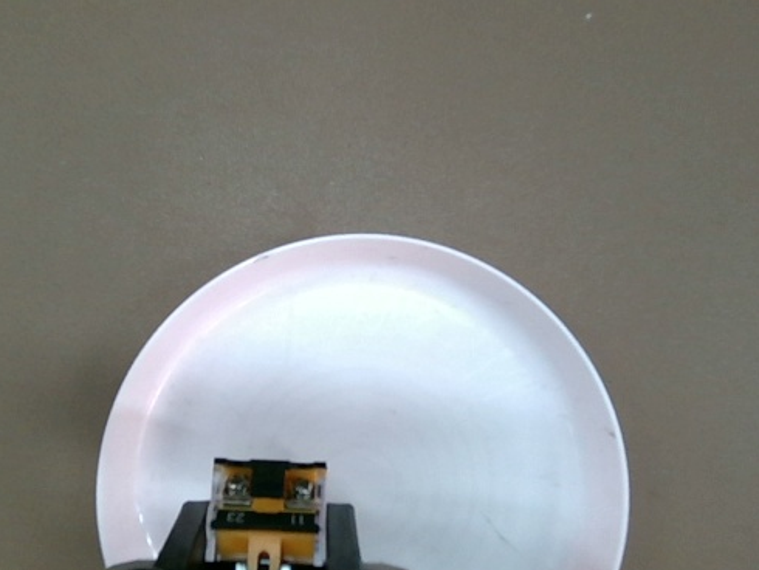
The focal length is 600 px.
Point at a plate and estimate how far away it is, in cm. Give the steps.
Location: (388, 358)
Edge pixels: (127, 377), (625, 467)
Apparent size = √((625 − 127)² + (467 − 377)²) = 506 px
Actual size ≈ 17.5 cm
Depth = focal length × actual size / apparent size = 600 × 17.5 / 506 = 20.8 cm
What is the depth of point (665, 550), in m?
0.224
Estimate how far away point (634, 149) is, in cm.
22.1
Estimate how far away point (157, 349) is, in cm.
20.8
